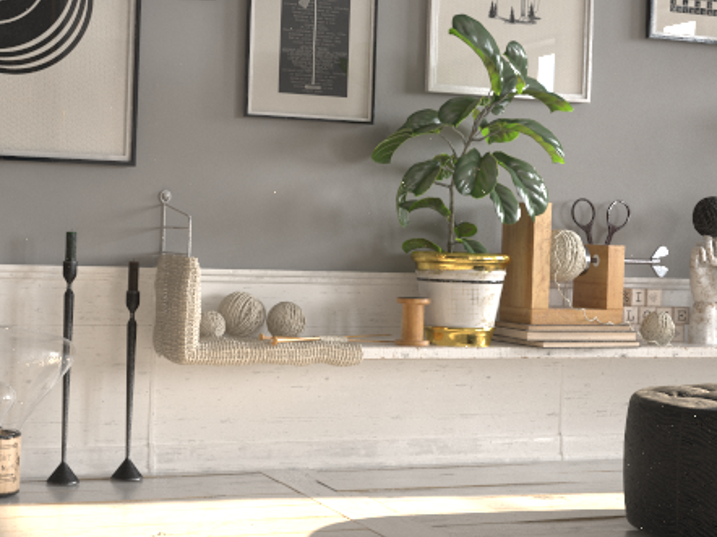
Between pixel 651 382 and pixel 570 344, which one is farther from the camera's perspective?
pixel 651 382

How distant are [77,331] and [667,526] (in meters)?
1.73

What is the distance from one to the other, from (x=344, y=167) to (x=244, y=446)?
90cm

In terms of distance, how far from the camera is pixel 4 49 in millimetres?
3947

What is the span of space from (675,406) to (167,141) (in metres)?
1.66

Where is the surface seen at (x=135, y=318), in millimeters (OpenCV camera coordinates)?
(-646, 145, 4146)

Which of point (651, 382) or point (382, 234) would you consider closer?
point (382, 234)

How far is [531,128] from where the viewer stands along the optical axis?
4139 millimetres

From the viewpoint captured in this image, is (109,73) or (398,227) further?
(398,227)

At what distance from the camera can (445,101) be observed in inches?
177

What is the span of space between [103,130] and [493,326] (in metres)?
1.29

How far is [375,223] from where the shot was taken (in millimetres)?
4431

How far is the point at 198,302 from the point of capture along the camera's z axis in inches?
153

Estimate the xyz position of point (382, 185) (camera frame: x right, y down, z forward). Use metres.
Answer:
(0.07, -0.26, 4.43)

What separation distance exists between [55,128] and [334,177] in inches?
34.1

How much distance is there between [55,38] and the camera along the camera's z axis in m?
4.00

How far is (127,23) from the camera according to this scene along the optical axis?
408 cm

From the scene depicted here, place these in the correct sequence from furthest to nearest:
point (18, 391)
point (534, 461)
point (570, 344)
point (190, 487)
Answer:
point (534, 461) → point (570, 344) → point (190, 487) → point (18, 391)

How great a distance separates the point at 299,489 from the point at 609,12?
75.2 inches

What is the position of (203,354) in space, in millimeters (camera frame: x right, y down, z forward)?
(-422, 233, 3904)

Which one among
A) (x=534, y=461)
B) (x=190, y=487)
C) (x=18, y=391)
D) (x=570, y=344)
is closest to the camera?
(x=18, y=391)

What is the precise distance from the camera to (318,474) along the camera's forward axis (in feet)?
13.9

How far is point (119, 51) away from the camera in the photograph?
13.4 ft
